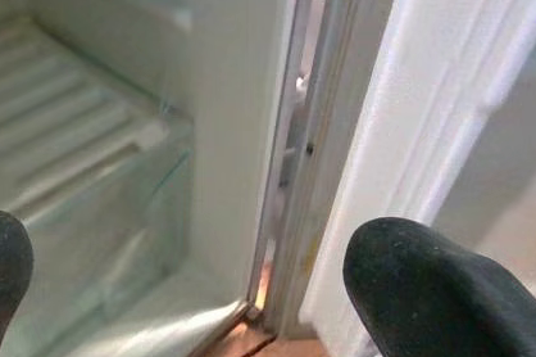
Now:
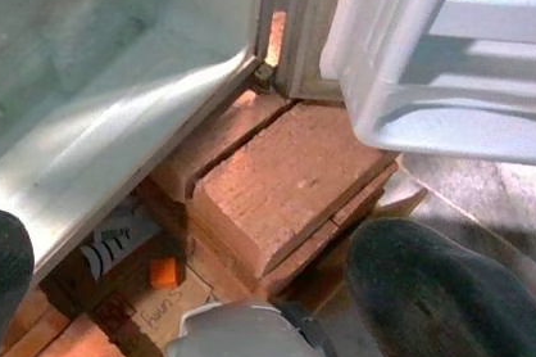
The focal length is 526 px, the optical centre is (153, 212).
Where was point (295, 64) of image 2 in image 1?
[275, 316]
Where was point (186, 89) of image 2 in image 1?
[195, 325]
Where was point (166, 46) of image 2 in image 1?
[183, 289]
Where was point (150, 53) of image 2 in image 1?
[171, 293]
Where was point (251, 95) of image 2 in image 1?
[243, 328]
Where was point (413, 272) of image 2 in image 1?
on the gripper
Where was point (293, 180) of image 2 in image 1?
out of view
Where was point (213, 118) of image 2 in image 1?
[213, 344]
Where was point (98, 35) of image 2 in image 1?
[135, 281]
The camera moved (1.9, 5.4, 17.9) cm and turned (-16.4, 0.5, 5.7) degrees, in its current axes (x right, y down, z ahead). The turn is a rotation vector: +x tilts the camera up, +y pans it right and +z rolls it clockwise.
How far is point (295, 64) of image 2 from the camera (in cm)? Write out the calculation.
In image 1: (275, 316)
Lens distortion: small
Corrected for the turn = (275, 316) rotated by (16.4, -0.5, -5.7) degrees = (271, 152)
Shift in y = 152 − 64 = 88 px
Pixels from centre = 152 − 212 = -60 px
Depth = (focal length × move down − pixels from centre × move ahead) ÷ shift = (526 × 5.4 − (-60) × 17.9) ÷ 88 = (2840.4 − (-1074)) ÷ 88 = 3914.4 ÷ 88 = 44.5 cm
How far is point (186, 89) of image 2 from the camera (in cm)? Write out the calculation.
In image 1: (195, 325)
Lens distortion: small
Corrected for the turn = (195, 325) rotated by (16.4, -0.5, -5.7) degrees = (193, 168)
Shift in y = 168 − 89 = 79 px
Pixels from centre = 168 − 212 = -44 px
Depth = (focal length × move down − pixels from centre × move ahead) ÷ shift = (526 × 5.4 − (-44) × 17.9) ÷ 79 = (2840.4 − (-787.6)) ÷ 79 = 3628 ÷ 79 = 45.9 cm
